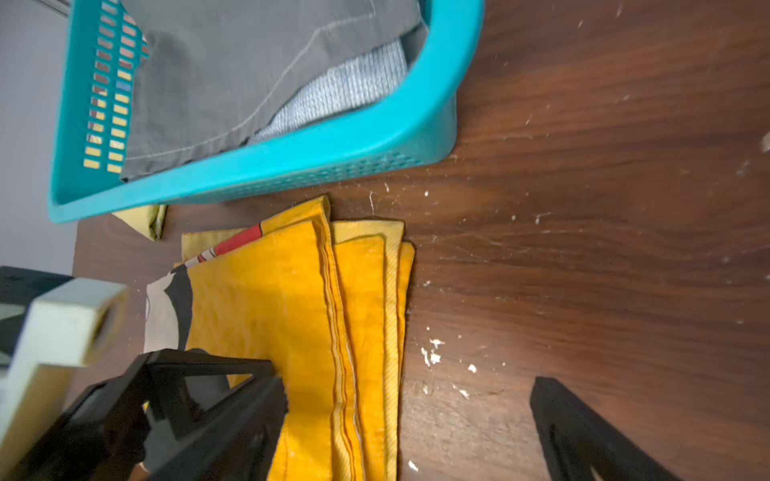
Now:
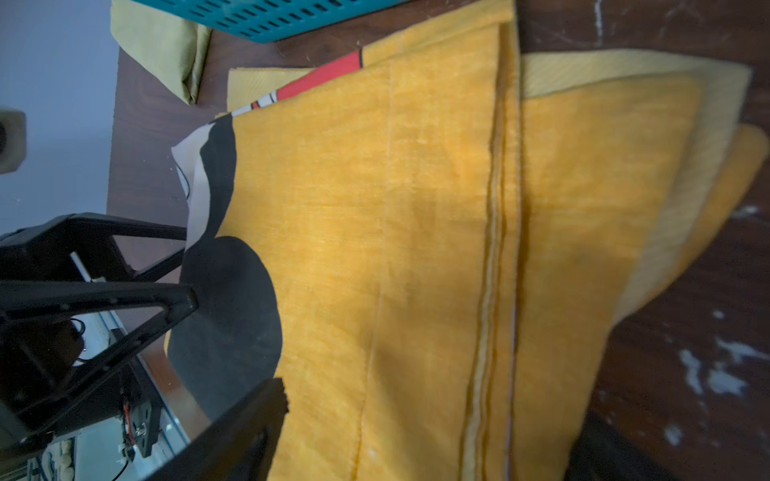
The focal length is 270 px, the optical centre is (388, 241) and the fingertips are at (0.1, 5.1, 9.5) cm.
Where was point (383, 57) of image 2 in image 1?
[271, 229]
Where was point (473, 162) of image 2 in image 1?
[316, 280]
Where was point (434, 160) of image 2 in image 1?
[301, 281]
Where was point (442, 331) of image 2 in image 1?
[318, 367]
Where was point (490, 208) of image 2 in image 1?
[327, 301]
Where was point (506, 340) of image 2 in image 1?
[349, 361]
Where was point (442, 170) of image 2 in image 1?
[304, 285]
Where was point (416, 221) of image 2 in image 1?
[297, 313]
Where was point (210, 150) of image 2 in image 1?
[173, 290]
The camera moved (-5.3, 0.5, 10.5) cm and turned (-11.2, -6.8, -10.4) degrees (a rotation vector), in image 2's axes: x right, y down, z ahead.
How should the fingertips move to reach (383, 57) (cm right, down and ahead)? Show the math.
Same point in image 1: (271, 229)
Lens distortion: small, but non-square pixels can throw off triangulation
Depth by eye ≈ 11.9 cm
Right of the camera ≈ -0.2 cm
Down from the camera ≈ -7.6 cm
From the fingertips = (right, down, depth) - fingertips = (-0.2, -7.6, 11.9) - (0.1, 5.1, 9.5) = (-0.3, -12.7, 2.4) cm
Between the fingers? no
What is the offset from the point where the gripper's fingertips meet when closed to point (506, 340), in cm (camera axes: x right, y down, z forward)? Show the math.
Same point in image 1: (349, 361)
Lens distortion: small
With the camera's turn undone = (349, 361) rotated by (11.2, 6.8, 10.4) degrees = (368, 296)
Parallax in x = 368 - 506 = -138 px
Pixels from centre = 368 - 388 = -20 px
Depth = (focal length · move right - pixels from centre · move ahead) / parallax = (270 · (-5.3) - (-20) · 10.5) / (-138) = (-1431 - (-210)) / (-138) = -1221 / (-138) = 8.8 cm
Right of the camera ≈ 3.9 cm
Down from the camera ≈ 3.0 cm
From the fingertips = (right, down, depth) - fingertips = (3.9, 3.0, 8.8) - (0.1, 5.1, 9.5) = (3.8, -2.1, -0.7) cm
Between the fingers? no
